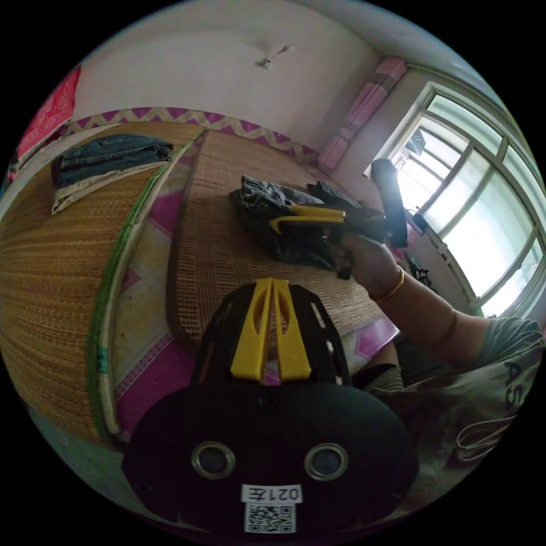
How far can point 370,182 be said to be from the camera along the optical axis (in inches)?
62.16

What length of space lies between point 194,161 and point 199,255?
0.609 metres

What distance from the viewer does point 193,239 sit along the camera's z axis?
0.320m

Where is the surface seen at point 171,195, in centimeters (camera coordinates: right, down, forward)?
(-31.8, -25.1, 39.1)

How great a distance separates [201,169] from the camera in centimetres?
53.3

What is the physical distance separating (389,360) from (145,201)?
3.820 ft

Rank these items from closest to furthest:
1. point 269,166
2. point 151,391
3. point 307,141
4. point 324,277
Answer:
1. point 151,391
2. point 324,277
3. point 269,166
4. point 307,141

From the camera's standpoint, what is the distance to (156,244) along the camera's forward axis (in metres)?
0.288

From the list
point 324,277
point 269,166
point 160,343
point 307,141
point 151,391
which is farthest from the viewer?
point 307,141

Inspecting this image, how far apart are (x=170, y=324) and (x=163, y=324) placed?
14 millimetres

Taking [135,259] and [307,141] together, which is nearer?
[135,259]

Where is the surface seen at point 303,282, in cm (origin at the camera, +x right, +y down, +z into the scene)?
(6.8, 1.1, 39.5)

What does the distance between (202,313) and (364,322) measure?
425 millimetres

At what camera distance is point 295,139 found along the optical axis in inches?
69.73

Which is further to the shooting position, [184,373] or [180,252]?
[180,252]

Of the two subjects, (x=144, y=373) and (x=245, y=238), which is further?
(x=245, y=238)

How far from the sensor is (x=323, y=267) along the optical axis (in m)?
0.462

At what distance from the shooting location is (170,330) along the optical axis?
0.209 m

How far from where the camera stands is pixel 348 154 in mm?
1679

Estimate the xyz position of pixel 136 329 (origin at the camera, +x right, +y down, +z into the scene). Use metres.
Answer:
(-0.215, 0.079, 0.184)

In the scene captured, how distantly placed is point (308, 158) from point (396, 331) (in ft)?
8.461

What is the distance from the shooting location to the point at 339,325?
0.368 meters

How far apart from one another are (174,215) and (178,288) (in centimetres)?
23.4
